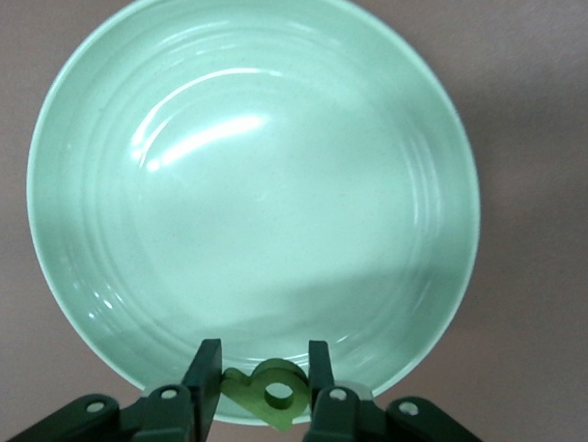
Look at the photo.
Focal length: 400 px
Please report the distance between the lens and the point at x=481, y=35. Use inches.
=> about 6.8 inches
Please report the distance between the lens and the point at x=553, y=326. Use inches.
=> about 7.8 inches
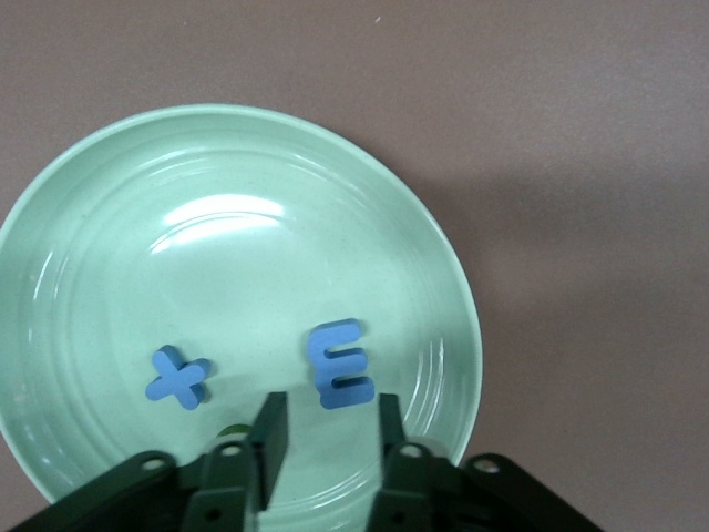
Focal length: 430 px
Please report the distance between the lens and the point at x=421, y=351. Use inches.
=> about 7.1 inches
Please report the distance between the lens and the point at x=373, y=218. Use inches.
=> about 6.7 inches
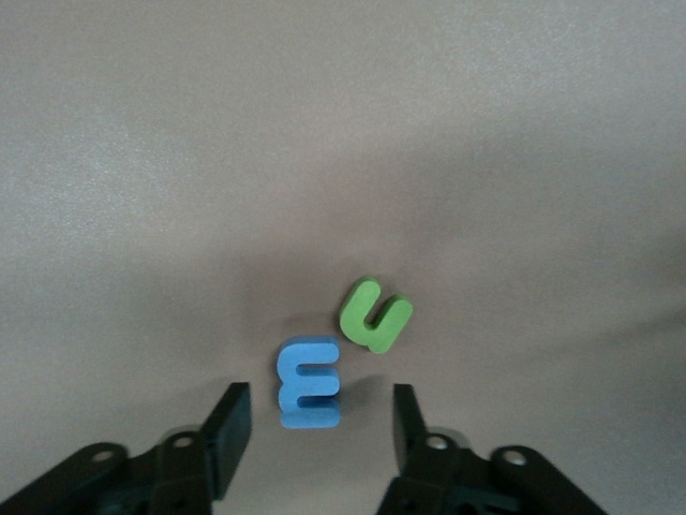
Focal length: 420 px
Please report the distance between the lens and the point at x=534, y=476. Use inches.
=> about 3.9 inches
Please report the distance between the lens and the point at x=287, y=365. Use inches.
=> about 6.3 inches
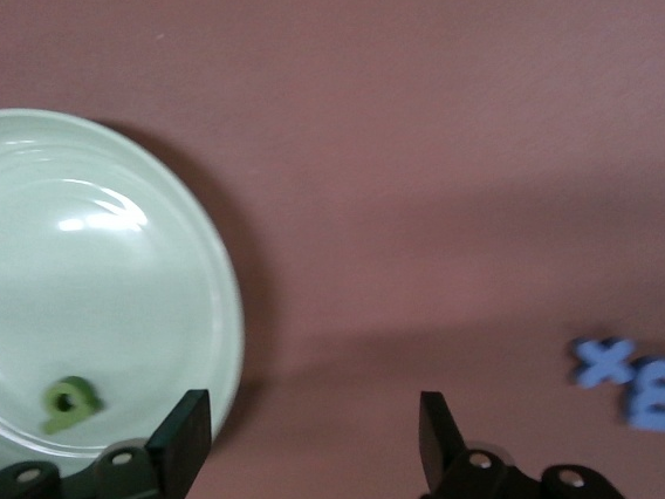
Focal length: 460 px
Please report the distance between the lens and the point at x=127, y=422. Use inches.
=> about 9.6 inches
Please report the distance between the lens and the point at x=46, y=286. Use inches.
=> about 9.4 inches
